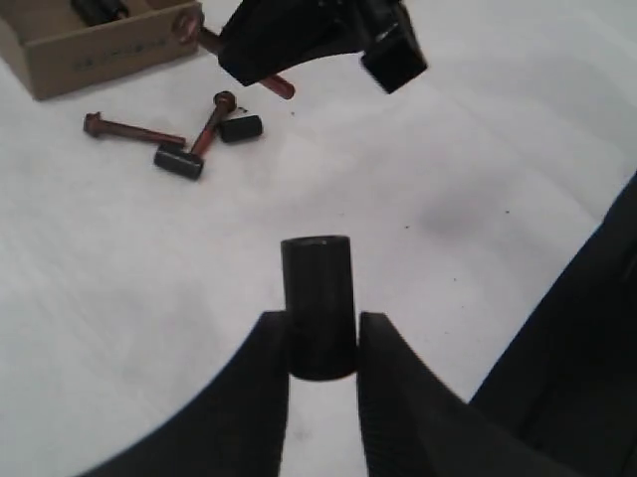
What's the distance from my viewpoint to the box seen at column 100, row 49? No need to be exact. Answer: 40 cm
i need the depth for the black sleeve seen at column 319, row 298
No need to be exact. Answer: 12 cm
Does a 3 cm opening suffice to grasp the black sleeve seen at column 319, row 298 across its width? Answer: yep
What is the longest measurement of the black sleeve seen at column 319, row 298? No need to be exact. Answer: 3 cm
